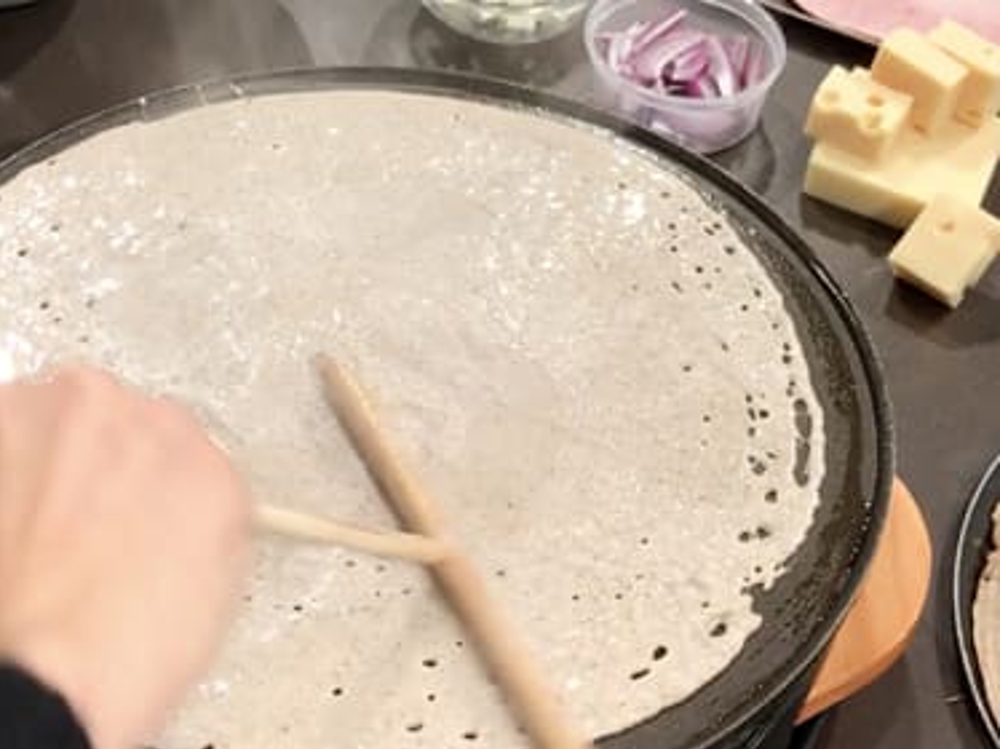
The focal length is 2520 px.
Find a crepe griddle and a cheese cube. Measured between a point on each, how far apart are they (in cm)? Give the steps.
Crepe griddle: at (637, 744), depth ≈ 81.9 cm
Cheese cube: at (856, 113), depth ≈ 116.2 cm
Offset across the image ≈ 29.1 cm
Depth offset = 116.2 - 81.9 = 34.3 cm
Distance = √(offset across the image² + depth offset²) = √(29.1² + 34.3²) = 45.0 cm
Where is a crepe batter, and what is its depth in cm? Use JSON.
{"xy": [463, 357], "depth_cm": 92.8}
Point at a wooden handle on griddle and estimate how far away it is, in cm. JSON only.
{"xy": [463, 587], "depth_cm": 84.1}
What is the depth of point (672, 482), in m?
0.887
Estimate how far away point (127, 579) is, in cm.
72.7
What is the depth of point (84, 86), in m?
1.263
